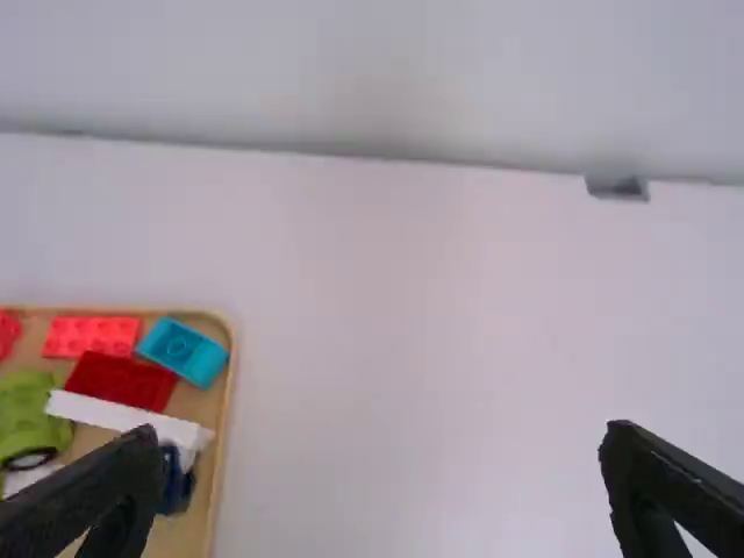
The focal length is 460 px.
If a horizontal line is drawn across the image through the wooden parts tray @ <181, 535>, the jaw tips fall above it.
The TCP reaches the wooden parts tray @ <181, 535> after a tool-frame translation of 129 millimetres to the left, 200 millimetres down and 118 millimetres forward.
